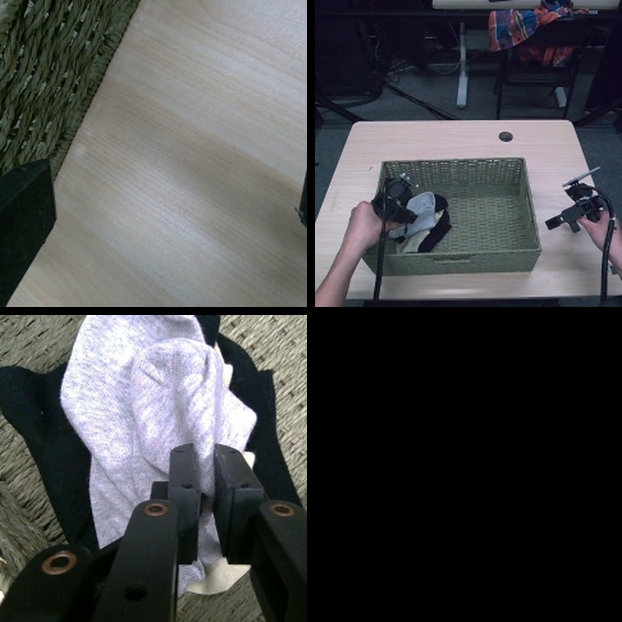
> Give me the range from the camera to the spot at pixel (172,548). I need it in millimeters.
62 millimeters.
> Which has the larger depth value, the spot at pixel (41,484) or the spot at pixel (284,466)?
The spot at pixel (41,484).
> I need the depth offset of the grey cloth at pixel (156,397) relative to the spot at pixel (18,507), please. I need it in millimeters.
-60 millimeters.
